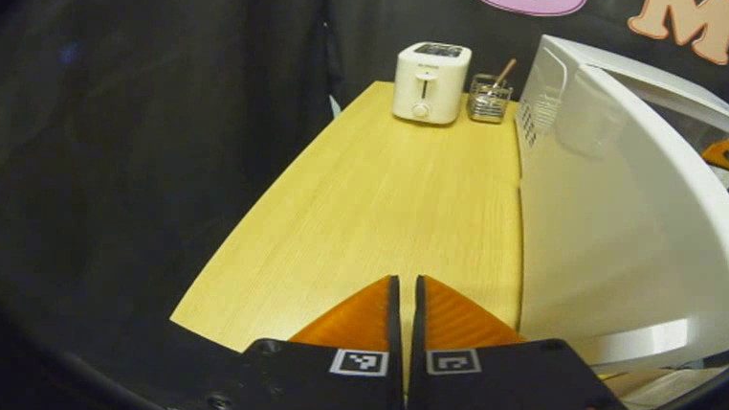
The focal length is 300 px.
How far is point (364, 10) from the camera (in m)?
0.63
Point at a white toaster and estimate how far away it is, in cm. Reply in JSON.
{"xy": [431, 63], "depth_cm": 48.2}
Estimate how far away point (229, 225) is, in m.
0.55
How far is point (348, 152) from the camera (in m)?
0.46
